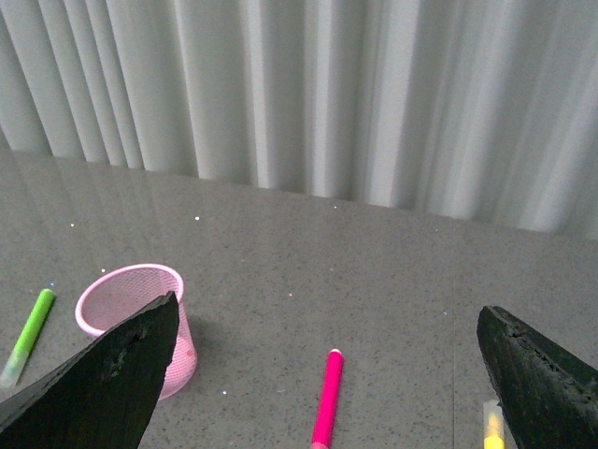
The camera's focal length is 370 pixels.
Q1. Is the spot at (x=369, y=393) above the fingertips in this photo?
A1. No.

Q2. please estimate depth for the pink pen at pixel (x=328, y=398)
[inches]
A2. The distance between the camera and the pink pen at pixel (x=328, y=398) comes out to 13.4 in.

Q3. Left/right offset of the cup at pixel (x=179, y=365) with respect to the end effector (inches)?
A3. Measured sideways from the fingers, the position of the cup at pixel (x=179, y=365) is 4.8 in left.

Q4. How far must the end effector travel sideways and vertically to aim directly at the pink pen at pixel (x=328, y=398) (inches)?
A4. The lateral and vertical move bringing the gripper in line with the pink pen at pixel (x=328, y=398) is 0.7 in right and 9.3 in down.

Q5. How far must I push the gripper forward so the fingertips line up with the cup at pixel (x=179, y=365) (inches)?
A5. In the gripper's forward direction, the gap from the tips to the cup at pixel (x=179, y=365) measures 6.4 in.

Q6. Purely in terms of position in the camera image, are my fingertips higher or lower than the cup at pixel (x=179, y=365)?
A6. The fingertips are higher in the camera image.

